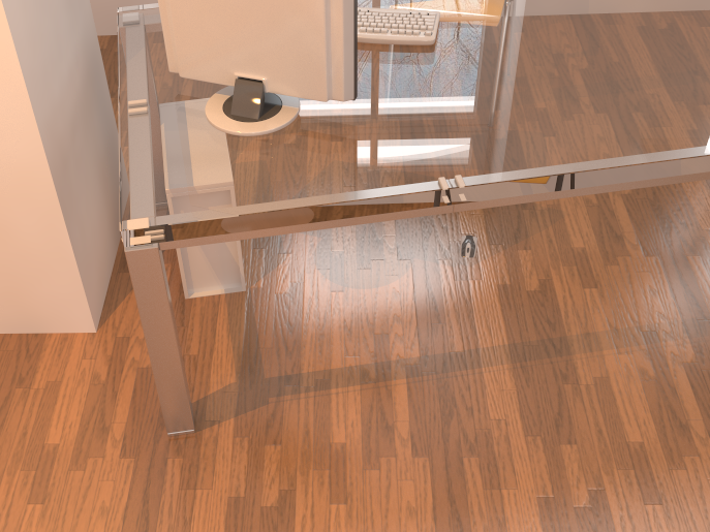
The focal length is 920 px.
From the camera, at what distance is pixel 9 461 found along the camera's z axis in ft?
8.03

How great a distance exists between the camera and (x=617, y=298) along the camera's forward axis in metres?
2.93

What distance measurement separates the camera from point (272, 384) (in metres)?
2.66

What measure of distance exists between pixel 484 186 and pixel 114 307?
1.35 meters

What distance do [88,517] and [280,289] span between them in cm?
97

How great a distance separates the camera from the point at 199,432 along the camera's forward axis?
253cm

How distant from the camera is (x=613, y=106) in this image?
7.75 ft

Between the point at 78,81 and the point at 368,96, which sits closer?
the point at 368,96

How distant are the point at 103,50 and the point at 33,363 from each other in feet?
6.27

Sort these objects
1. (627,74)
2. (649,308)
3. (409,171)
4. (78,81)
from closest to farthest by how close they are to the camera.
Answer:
(409,171), (627,74), (78,81), (649,308)

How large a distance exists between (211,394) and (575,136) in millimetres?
1221

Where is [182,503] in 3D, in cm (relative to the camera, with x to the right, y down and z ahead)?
(-45, 62, 235)

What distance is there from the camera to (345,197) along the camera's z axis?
2.10 m

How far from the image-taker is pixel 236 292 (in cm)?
295

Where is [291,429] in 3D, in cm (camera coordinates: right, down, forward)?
(-18, 46, 254)

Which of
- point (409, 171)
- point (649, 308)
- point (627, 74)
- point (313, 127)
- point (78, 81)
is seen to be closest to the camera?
point (409, 171)

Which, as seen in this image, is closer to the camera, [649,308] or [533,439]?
[533,439]

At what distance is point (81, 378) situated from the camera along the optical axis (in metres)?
2.67

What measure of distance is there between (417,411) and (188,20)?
1.22 metres

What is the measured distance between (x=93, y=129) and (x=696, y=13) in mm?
1810

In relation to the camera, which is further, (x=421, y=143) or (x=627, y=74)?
(x=627, y=74)

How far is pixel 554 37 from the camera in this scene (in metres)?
2.63

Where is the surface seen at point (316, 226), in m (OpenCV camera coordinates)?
(-0.09, -0.09, 2.14)
